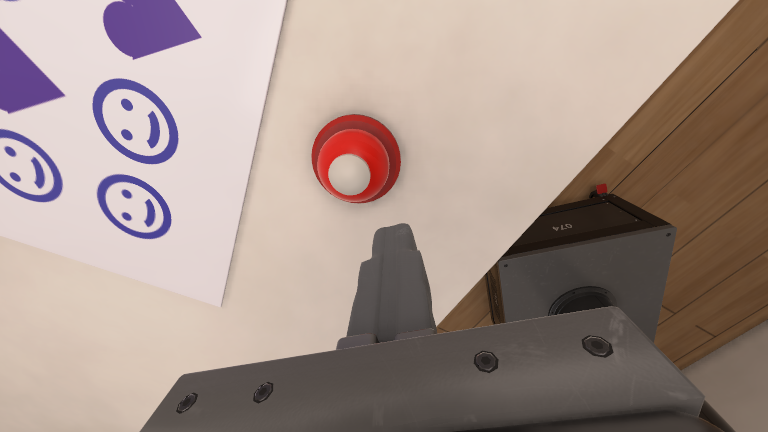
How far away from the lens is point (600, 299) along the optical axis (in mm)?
793

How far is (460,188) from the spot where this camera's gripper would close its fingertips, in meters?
0.129

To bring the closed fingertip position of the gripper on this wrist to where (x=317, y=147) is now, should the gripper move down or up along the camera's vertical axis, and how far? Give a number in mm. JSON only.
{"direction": "up", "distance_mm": 73}

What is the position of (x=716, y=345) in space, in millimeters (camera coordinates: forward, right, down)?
(1305, 1582, 616)

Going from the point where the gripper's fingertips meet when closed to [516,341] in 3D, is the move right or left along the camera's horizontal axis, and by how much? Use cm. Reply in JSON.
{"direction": "right", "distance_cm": 2.1}

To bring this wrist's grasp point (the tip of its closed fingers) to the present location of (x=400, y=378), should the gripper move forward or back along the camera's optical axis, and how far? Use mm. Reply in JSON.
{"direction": "back", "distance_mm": 96}

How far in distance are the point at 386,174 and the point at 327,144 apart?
0.052 m

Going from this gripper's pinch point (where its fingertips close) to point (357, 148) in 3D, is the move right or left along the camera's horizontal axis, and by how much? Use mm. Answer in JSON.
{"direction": "left", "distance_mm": 27}

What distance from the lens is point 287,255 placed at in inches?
11.81

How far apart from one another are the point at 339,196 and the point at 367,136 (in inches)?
2.14

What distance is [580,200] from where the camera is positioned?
1014 mm

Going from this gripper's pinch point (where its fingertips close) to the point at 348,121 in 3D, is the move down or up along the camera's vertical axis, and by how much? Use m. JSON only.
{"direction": "up", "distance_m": 0.091}

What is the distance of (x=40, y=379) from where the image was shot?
1.387 ft

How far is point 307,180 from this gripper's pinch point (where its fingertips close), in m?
0.141

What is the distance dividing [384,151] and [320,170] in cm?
5.4

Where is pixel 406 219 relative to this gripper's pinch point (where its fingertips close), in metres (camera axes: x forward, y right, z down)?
(0.121, 0.016, -0.010)

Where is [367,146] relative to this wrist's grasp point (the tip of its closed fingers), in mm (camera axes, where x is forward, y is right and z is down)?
(57, -19, -67)

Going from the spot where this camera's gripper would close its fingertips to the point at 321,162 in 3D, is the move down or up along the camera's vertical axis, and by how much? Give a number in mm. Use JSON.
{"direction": "up", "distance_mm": 56}

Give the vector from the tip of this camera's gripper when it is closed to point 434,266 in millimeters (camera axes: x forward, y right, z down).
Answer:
(144, 48, 41)

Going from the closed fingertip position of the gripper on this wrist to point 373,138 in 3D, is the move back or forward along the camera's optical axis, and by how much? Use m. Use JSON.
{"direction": "forward", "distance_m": 0.064}
